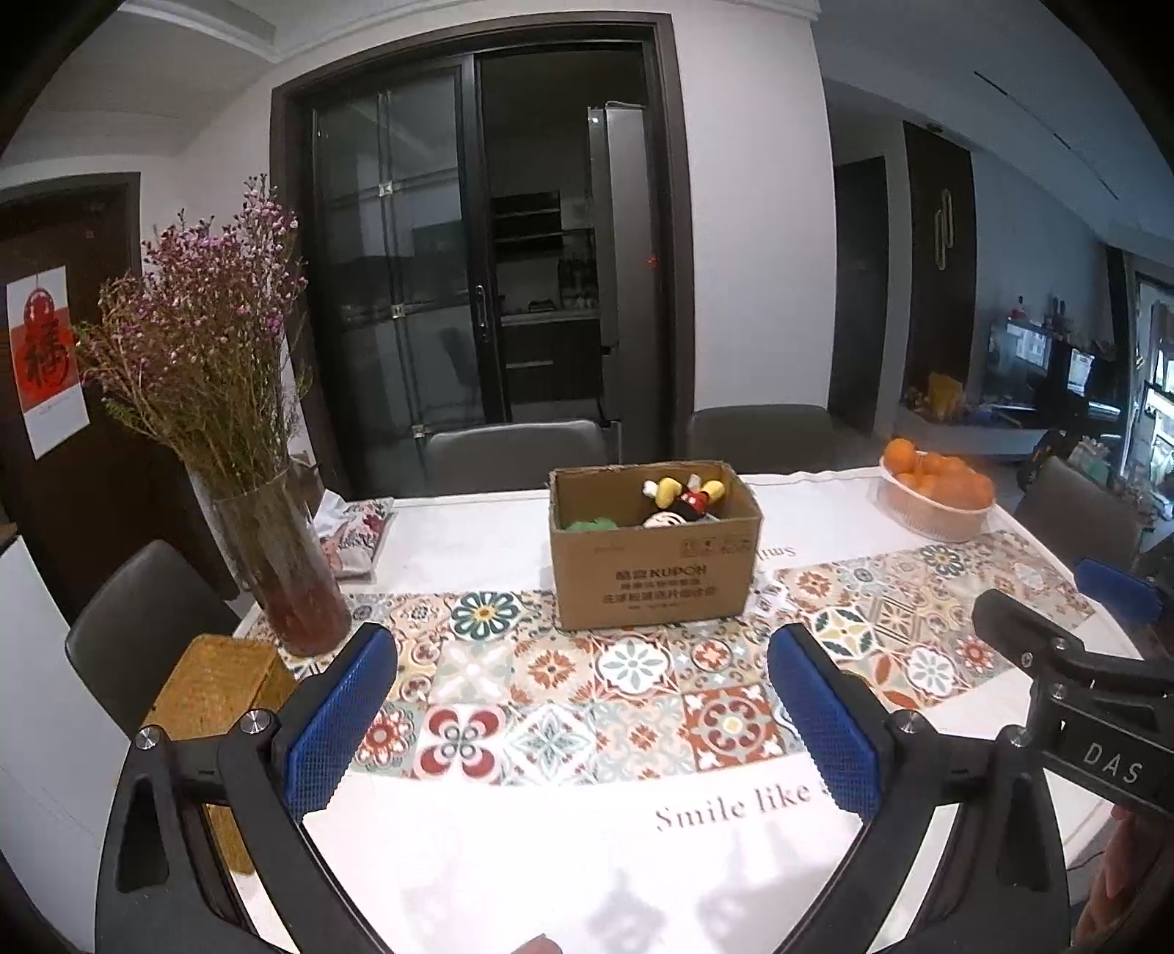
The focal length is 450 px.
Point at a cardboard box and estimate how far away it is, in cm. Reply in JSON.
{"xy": [695, 571], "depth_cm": 49.5}
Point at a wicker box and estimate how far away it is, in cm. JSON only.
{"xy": [221, 677], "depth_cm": 34.6}
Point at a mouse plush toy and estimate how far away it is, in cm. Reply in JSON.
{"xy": [679, 505], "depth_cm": 56.0}
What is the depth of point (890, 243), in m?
2.129
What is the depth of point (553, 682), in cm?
47.7
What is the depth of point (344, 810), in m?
0.319
